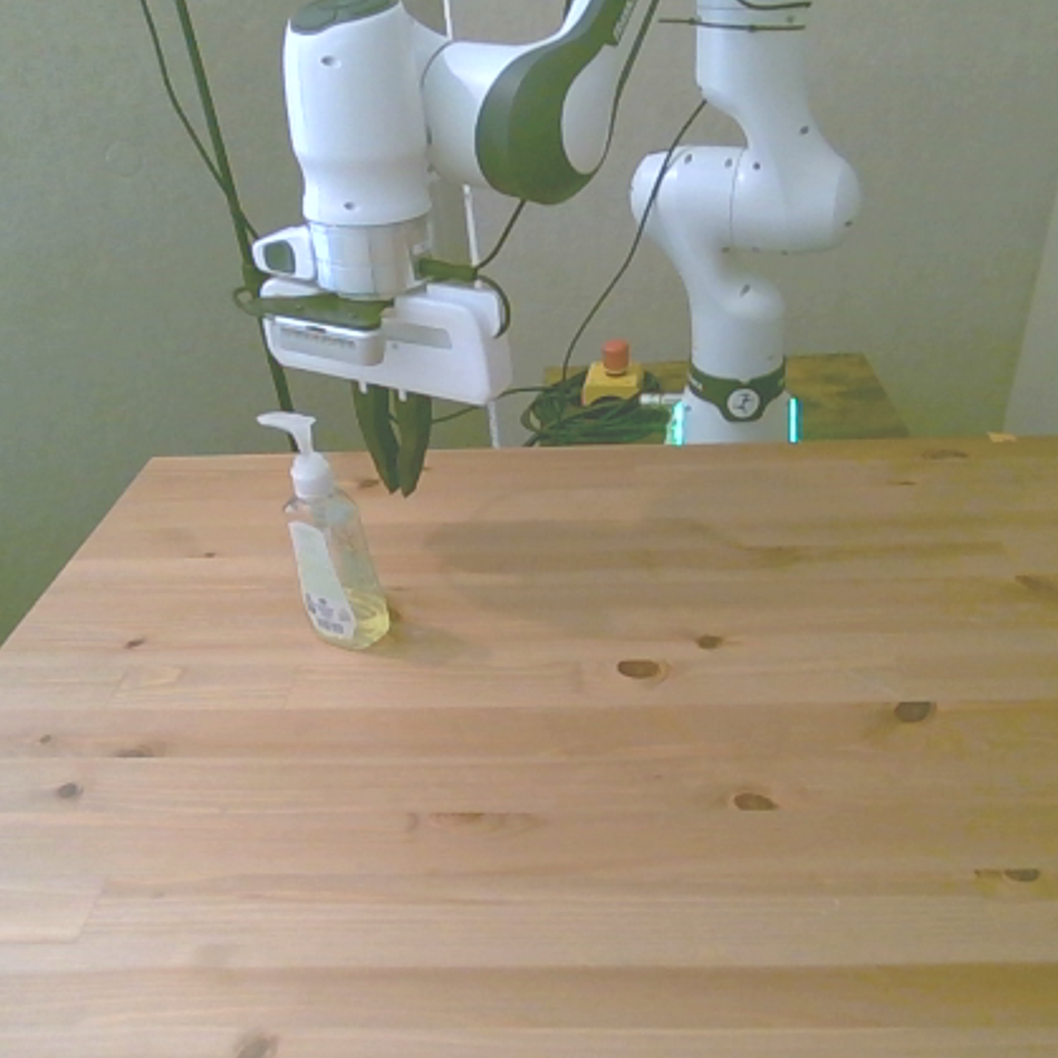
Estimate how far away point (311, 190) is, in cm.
65.2
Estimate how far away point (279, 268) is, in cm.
70.6
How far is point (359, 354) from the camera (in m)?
0.730
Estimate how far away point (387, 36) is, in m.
0.610
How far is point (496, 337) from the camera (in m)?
0.693
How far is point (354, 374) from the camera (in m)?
0.752
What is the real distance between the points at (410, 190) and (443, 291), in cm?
6.8
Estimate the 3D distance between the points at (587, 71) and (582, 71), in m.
0.006
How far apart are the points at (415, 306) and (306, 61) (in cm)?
16.3
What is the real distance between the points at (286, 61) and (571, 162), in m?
0.186
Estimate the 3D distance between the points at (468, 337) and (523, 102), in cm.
15.3
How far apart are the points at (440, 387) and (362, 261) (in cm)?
10.2
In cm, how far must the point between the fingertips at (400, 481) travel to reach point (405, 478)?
2.1
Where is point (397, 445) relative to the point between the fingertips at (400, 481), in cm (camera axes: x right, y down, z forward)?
0.4, -2.6, -3.3
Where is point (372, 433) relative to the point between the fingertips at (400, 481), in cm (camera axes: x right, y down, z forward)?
-1.6, -3.6, -2.8
